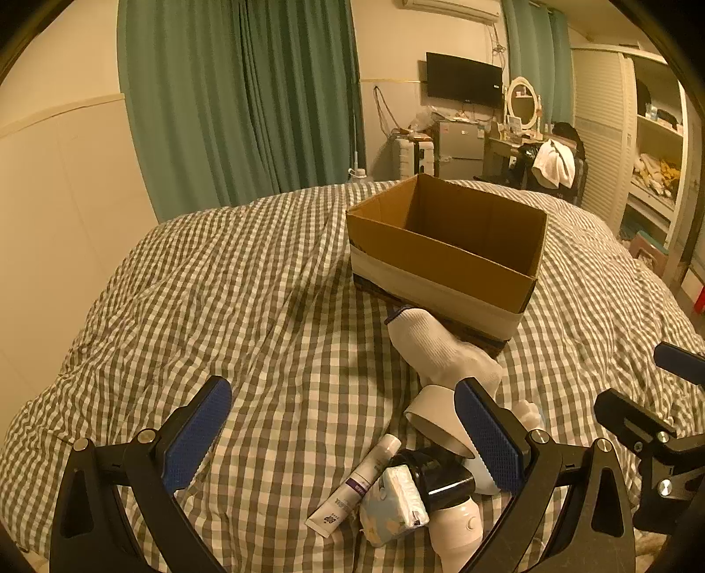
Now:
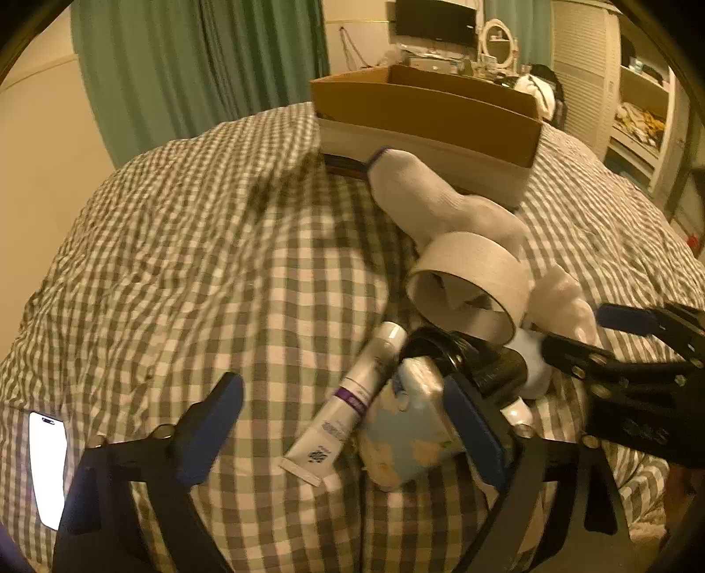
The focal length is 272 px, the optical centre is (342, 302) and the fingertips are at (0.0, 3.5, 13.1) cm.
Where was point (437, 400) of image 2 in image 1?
[403, 496]
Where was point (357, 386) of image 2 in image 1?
[360, 478]
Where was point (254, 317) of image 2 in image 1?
[294, 426]
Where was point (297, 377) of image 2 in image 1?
[322, 472]
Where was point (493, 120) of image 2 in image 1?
[494, 278]
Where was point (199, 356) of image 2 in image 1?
[252, 448]
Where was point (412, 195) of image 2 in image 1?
[418, 347]
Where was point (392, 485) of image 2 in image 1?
[378, 543]
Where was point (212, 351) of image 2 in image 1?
[263, 447]
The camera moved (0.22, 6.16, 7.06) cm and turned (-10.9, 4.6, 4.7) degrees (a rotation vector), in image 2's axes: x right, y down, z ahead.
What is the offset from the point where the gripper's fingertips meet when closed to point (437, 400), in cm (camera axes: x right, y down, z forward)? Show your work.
Match in image 1: (403, 496)
Lens distortion: too large to triangulate
Estimated depth ~ 10.7 cm
Right of the camera ~ 4.1 cm
Down from the camera ~ 4.2 cm
Offset = (right, down, depth) - fingertips = (4.1, 4.2, 10.7) - (0.0, 3.5, 13.1) = (4.1, 0.7, -2.4) cm
Between the fingers? maybe
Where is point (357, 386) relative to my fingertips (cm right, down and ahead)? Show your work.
Match in image 1: (360, 478)
Lens distortion: too large to triangulate
Estimated depth ~ 15.3 cm
Right of the camera ~ 0.9 cm
Down from the camera ~ 4.9 cm
Offset = (right, down, depth) - fingertips = (0.9, 4.9, 15.3) - (0.0, 3.5, 13.1) = (0.9, 1.4, 2.2) cm
Between the fingers? no
